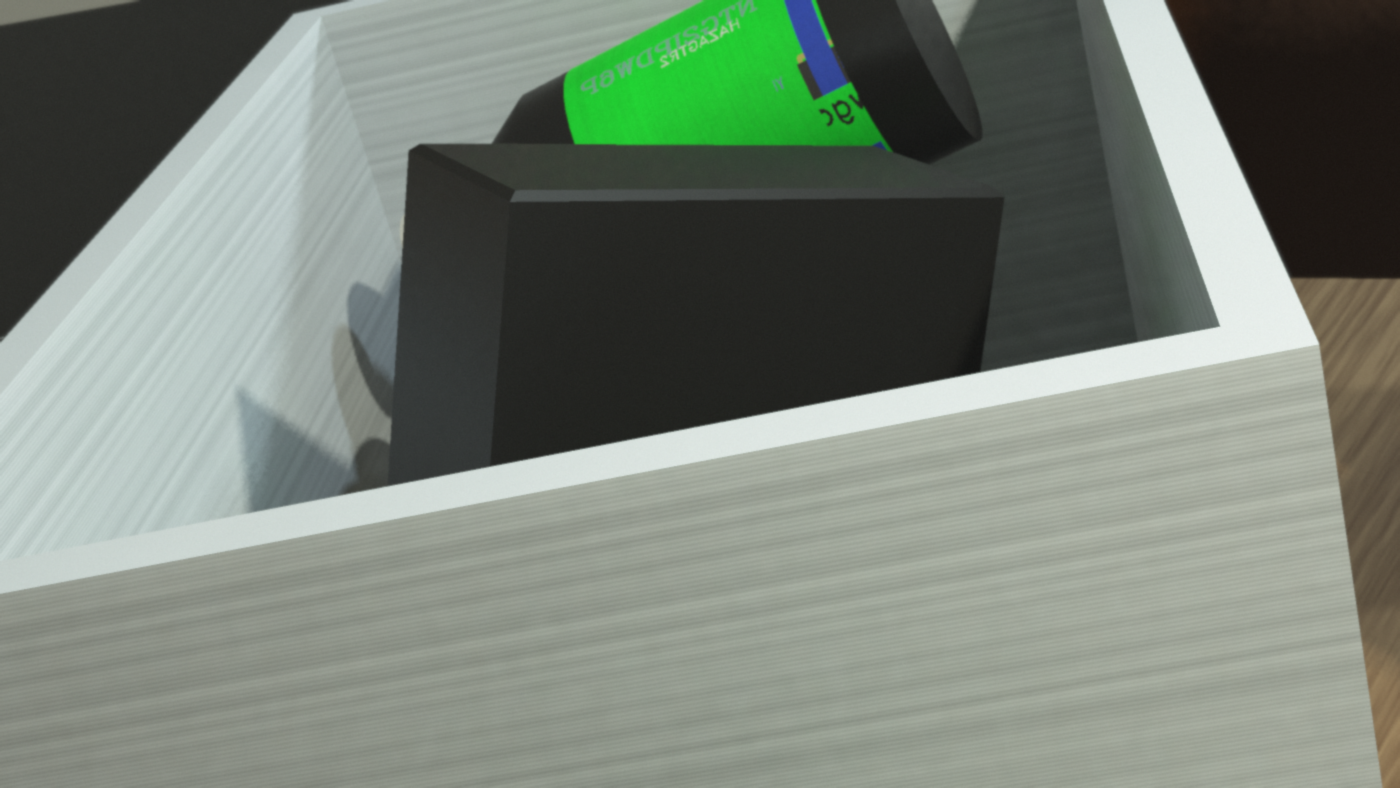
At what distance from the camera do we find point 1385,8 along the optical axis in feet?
5.571

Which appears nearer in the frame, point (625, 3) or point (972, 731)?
point (972, 731)

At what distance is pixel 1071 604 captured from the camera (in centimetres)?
26.3

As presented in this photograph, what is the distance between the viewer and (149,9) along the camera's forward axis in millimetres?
5556

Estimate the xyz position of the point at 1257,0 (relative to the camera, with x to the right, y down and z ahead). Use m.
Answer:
(0.440, -0.310, 1.726)

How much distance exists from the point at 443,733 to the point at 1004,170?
0.998 feet

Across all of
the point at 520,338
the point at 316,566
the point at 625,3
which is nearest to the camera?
the point at 316,566

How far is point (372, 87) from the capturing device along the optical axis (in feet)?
1.795

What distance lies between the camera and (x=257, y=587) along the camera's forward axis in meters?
0.270

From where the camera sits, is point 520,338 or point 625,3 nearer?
point 520,338

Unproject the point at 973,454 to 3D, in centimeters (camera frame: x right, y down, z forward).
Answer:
(3.2, 0.7, 25.6)

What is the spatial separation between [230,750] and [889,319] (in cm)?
14.4

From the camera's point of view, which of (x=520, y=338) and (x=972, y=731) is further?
(x=520, y=338)

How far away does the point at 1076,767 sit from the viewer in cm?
27.3

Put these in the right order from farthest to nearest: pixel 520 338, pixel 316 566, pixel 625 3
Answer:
pixel 625 3 > pixel 520 338 > pixel 316 566

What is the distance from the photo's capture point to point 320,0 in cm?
512.8

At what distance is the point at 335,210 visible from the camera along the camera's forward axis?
0.522 meters

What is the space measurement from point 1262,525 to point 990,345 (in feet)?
1.015

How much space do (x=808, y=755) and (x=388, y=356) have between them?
0.286 m

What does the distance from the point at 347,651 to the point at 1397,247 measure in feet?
5.369

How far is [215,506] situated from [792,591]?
184 mm

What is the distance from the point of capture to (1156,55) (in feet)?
1.159

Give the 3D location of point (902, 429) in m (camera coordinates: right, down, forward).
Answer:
(0.024, 0.004, 0.255)
